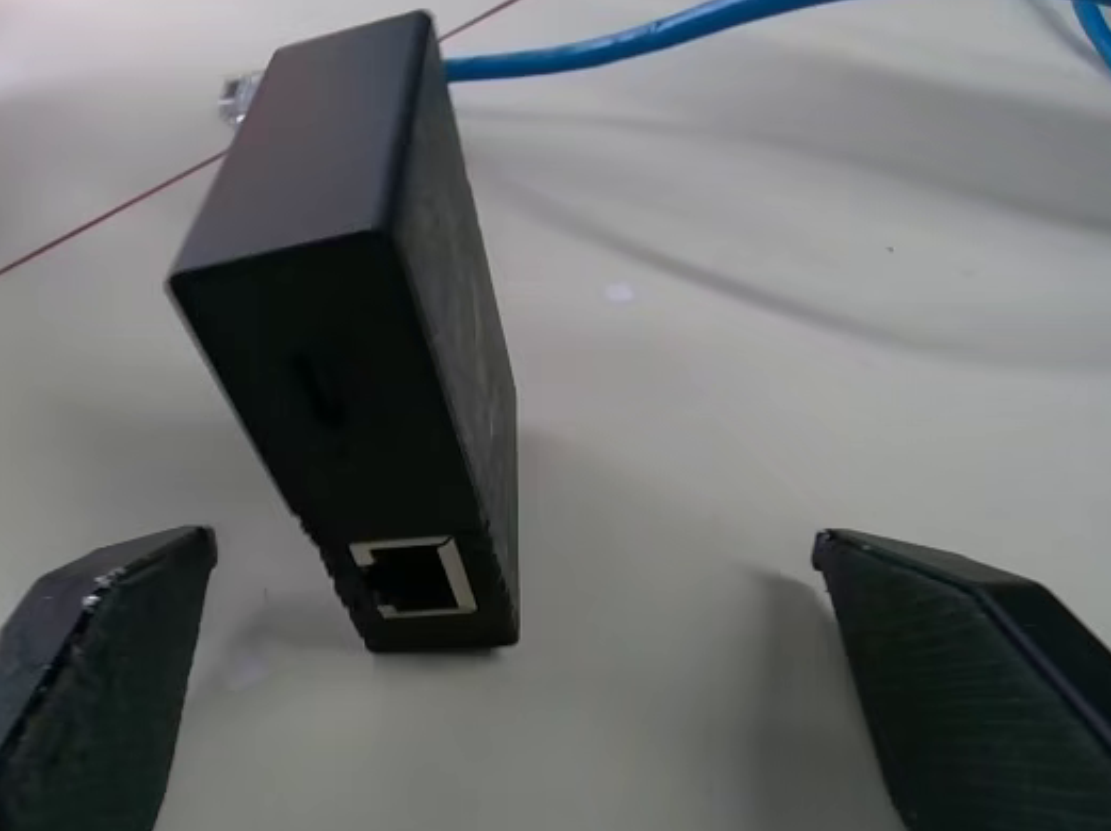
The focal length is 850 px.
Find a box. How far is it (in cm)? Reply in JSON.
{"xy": [365, 361], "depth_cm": 7.0}
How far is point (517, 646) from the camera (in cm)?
10.2
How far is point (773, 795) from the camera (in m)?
0.088
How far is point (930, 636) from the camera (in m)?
0.076
